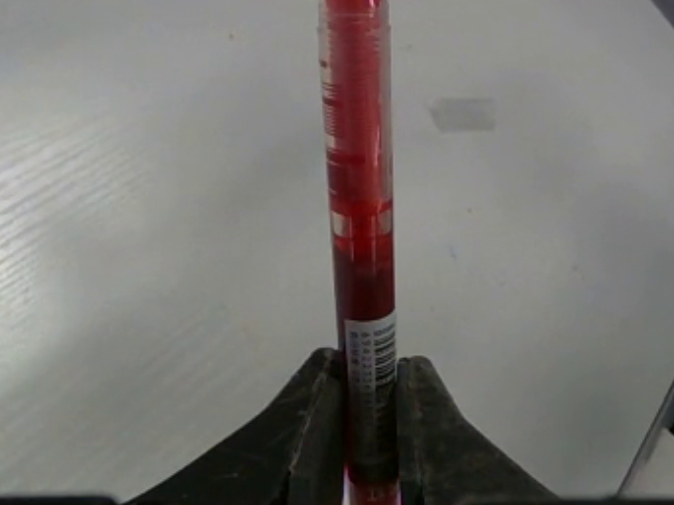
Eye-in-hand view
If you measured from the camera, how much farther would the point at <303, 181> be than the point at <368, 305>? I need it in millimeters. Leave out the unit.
228

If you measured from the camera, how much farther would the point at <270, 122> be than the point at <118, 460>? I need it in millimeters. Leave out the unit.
96

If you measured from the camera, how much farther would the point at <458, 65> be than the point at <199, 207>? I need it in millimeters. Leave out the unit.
126

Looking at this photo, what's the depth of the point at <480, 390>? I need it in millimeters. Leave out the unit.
347

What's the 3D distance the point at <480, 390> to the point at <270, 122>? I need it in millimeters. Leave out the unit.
155

